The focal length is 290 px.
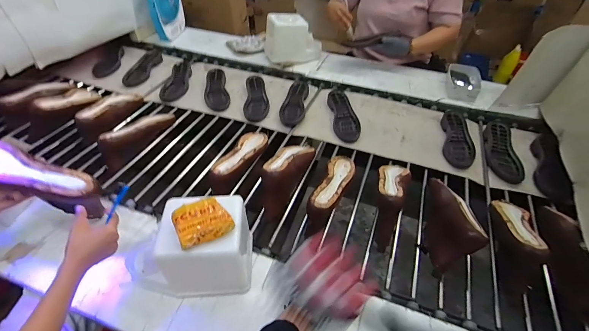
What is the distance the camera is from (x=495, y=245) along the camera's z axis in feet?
2.435

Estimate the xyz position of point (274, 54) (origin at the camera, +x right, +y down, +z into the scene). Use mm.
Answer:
(-88, -493, 1268)

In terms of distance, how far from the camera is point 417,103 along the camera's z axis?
1183 mm

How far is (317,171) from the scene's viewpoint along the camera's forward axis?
112.9 centimetres

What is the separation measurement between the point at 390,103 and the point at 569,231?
673 millimetres

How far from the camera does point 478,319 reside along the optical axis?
784 millimetres

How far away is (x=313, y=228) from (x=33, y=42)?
3.921ft

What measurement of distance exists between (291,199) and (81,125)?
712 mm

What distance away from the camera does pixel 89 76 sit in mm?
1276

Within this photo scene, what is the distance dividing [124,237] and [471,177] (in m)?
0.992

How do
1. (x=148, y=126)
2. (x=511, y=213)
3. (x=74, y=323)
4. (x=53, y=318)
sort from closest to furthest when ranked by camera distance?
(x=53, y=318) < (x=74, y=323) < (x=511, y=213) < (x=148, y=126)

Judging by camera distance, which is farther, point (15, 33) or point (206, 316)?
point (15, 33)

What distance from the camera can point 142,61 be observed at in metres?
1.323

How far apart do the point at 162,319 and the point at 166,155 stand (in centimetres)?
54.3

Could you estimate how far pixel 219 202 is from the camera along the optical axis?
547 mm

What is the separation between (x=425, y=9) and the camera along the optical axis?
1.202 m

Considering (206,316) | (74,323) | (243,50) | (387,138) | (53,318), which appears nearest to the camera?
(53,318)

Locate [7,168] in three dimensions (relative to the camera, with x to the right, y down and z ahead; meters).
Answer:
(-0.564, 0.006, 0.562)

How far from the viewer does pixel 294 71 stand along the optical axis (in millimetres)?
1273

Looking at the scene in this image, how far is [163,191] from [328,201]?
487 mm

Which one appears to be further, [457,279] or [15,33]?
[15,33]

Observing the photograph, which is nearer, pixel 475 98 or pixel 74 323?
pixel 74 323

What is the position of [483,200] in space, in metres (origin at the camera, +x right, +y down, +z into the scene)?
(0.586, 0.110, 0.887)
